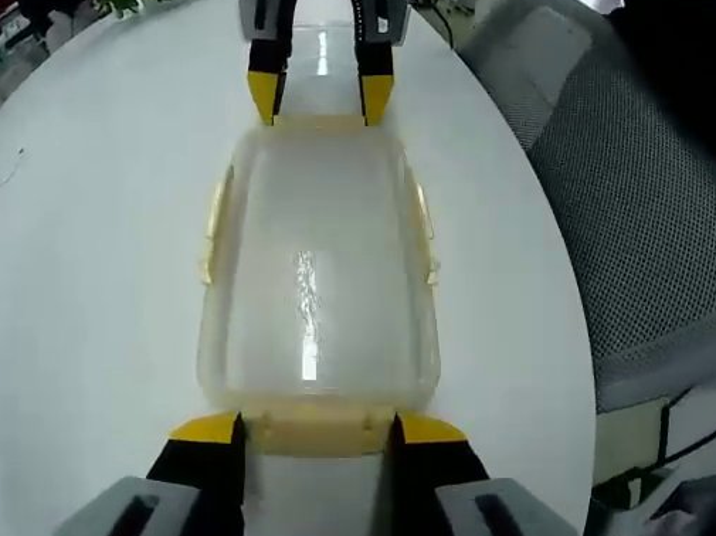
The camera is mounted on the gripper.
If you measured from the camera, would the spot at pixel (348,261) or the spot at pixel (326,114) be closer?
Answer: the spot at pixel (348,261)
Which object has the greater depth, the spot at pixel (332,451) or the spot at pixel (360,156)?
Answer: the spot at pixel (360,156)
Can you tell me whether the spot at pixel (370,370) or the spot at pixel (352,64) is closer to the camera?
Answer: the spot at pixel (370,370)
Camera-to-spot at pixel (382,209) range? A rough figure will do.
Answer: 171 mm
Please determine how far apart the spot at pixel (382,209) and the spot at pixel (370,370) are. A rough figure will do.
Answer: 90 mm
